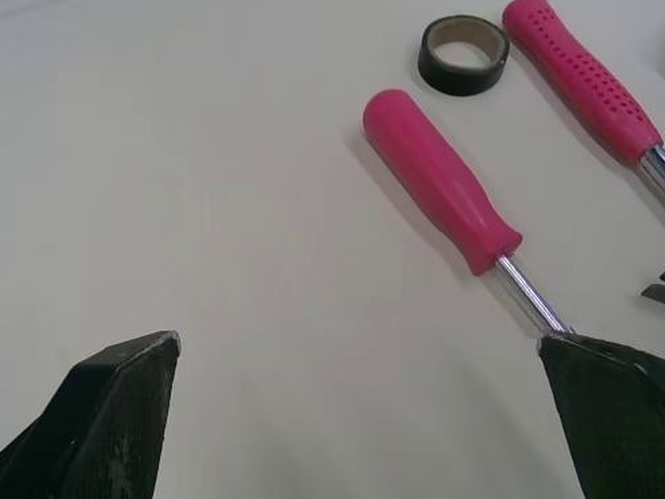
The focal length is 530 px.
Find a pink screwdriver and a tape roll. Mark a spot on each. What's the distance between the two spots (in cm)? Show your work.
Pink screwdriver: pixel (441, 196), depth ≈ 20.0 cm
Tape roll: pixel (464, 55), depth ≈ 25.4 cm
Difference across the image ≈ 8.3 cm
Depth difference = 25.4 - 20.0 = 5.4 cm
Straight-line distance = √(difference across the image² + depth difference²) = √(8.3² + 5.4²) = 9.9 cm
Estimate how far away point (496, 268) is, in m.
0.199
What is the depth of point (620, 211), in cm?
21.3
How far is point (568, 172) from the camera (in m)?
0.223
